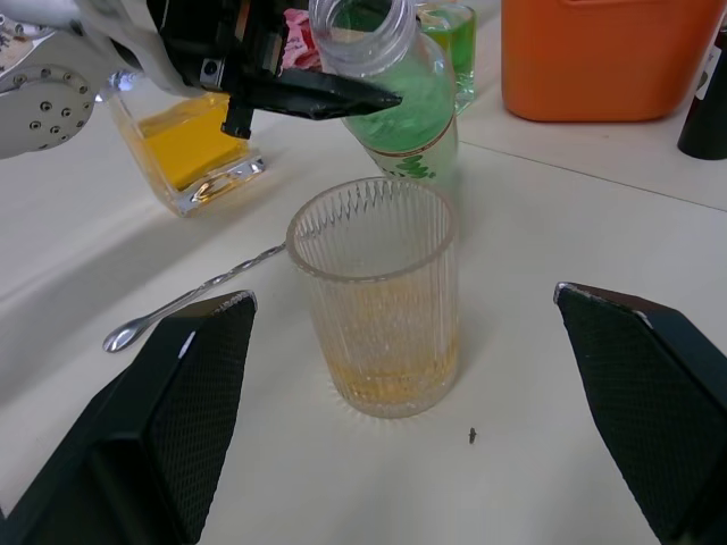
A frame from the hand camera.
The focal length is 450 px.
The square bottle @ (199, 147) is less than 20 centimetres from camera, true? no
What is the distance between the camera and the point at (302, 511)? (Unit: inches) 7.4 inches or so.
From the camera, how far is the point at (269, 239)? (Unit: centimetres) About 33.3 centimetres from the camera.
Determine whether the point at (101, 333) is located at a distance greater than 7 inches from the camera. yes
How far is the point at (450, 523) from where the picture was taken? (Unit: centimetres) Looks like 17.5 centimetres.
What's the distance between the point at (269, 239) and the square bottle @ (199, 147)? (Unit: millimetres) 99 millimetres or so.
